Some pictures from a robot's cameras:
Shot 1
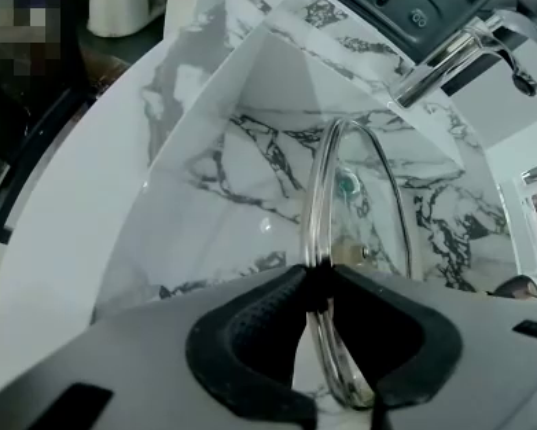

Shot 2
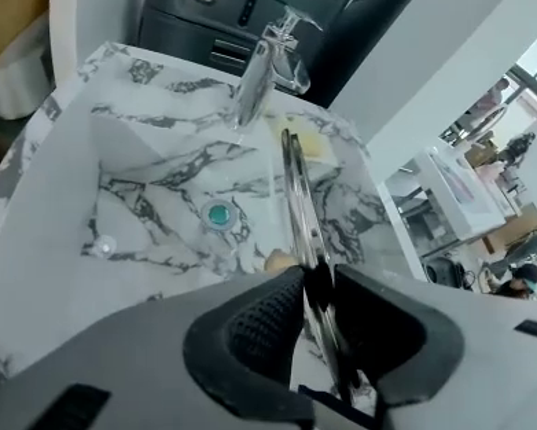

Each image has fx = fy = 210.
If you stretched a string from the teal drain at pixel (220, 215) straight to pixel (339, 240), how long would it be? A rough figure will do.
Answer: approx. 217 millimetres
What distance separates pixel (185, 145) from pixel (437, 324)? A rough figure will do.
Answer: approx. 304 millimetres
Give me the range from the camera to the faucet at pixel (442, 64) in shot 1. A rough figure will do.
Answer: approx. 145 millimetres
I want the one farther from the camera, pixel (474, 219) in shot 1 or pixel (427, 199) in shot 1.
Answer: pixel (427, 199) in shot 1
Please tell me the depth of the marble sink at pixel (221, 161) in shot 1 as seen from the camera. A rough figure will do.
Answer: approx. 252 millimetres
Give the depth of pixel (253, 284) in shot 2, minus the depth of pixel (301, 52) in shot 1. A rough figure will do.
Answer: -78 millimetres
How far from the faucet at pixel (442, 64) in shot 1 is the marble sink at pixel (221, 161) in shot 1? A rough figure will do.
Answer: approx. 302 millimetres
